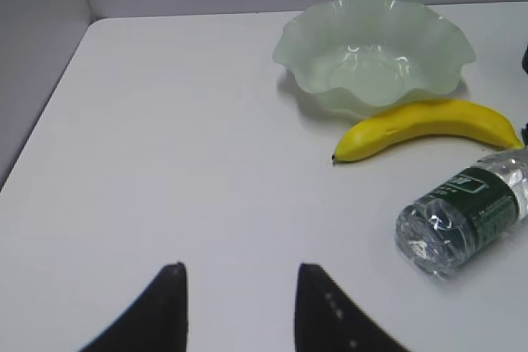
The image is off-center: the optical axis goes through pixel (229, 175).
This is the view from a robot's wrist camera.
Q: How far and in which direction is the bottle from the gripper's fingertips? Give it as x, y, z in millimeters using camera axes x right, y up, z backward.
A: (175, -8, -224)
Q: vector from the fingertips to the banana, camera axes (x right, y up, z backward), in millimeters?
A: (198, 79, -352)
